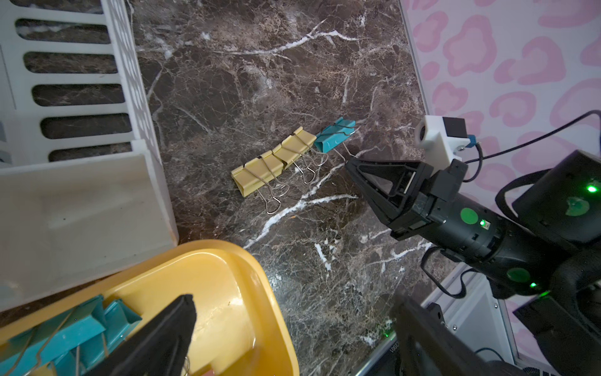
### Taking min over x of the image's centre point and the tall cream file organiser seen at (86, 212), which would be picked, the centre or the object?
the object

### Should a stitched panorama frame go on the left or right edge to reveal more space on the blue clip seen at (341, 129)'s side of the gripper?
right

